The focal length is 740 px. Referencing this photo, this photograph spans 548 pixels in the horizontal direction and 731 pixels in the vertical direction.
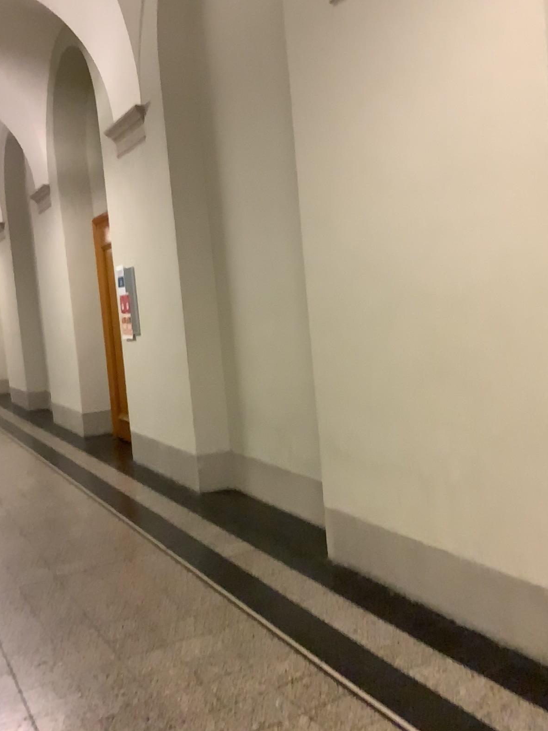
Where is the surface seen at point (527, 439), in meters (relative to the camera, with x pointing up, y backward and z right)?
(-0.27, -2.71, 0.93)

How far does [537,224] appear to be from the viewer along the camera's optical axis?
100.0 inches

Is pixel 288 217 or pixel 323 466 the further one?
pixel 288 217

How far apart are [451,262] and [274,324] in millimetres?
1969

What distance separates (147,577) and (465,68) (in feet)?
9.62

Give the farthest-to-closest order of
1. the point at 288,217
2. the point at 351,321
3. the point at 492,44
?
the point at 288,217 > the point at 351,321 > the point at 492,44

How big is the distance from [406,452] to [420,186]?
1.18 metres

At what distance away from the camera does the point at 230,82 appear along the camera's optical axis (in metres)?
4.85

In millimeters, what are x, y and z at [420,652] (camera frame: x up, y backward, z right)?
(-1127, -2920, 575)

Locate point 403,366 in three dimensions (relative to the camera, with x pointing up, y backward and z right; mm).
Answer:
(-3, -3296, 579)

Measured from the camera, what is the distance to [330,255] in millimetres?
3709

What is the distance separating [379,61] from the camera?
3.18 meters

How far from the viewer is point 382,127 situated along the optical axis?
320 cm

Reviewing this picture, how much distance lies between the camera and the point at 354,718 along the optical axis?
2.52 m

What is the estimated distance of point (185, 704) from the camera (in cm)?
270

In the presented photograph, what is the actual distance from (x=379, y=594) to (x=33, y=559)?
2127mm

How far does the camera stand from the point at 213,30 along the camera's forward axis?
4.85 meters

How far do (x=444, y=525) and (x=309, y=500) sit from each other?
1619mm

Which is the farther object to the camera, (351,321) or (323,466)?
(323,466)

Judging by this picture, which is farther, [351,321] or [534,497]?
[351,321]

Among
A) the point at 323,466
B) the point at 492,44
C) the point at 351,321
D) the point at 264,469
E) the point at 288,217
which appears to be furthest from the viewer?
the point at 264,469

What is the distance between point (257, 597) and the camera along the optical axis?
3.61 m

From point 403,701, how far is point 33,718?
1318mm
